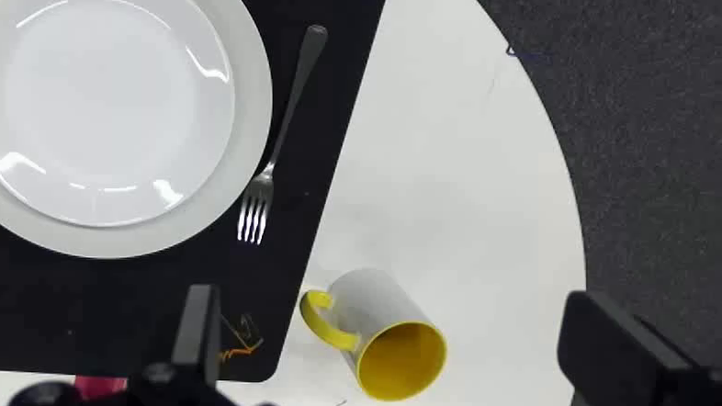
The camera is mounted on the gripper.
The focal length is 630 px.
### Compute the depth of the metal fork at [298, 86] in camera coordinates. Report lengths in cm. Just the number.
50.8

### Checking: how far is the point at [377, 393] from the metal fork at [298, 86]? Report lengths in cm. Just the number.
26.7

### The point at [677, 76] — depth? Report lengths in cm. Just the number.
164.7

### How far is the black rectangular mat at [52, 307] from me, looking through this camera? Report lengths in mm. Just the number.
496

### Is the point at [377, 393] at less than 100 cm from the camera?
Yes

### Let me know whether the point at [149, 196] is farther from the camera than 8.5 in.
Yes

